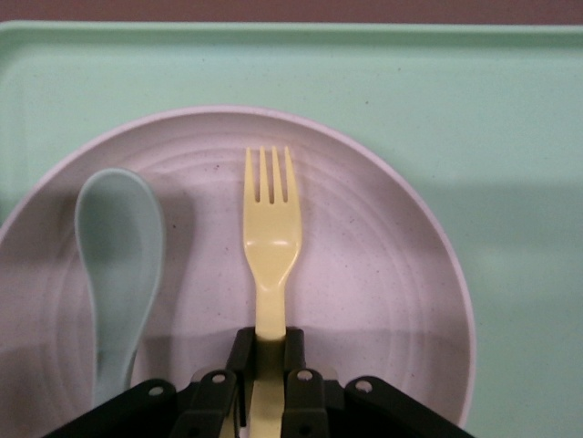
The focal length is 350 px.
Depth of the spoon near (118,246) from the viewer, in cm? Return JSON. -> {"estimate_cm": 14.8}
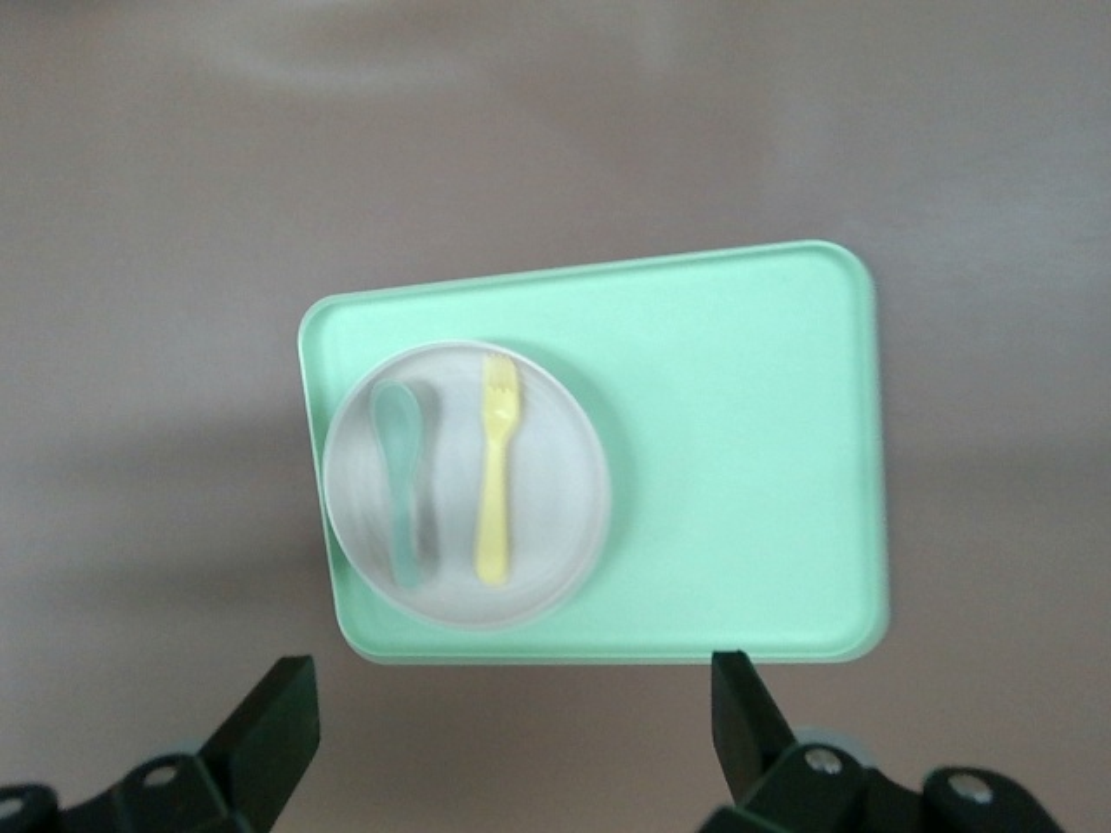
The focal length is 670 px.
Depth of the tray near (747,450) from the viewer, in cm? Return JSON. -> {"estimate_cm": 42.9}
